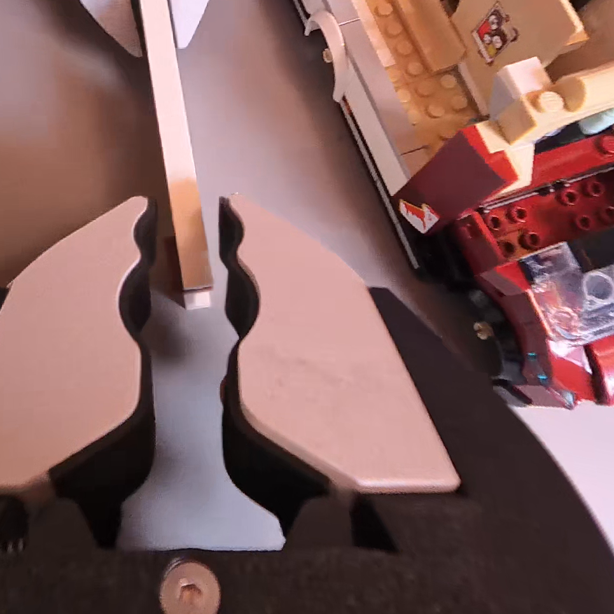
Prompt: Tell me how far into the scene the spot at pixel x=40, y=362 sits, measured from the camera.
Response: About 7.4 cm.

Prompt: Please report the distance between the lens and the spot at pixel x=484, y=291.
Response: 16.5 cm.

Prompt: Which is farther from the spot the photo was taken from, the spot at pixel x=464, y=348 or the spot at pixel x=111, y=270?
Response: The spot at pixel x=464, y=348 is further away.

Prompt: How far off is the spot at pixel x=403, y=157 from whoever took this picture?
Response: Looks like 16.0 cm.

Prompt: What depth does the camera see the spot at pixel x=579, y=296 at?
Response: About 14.5 cm.

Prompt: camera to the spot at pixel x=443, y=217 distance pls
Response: That's 15.7 cm.

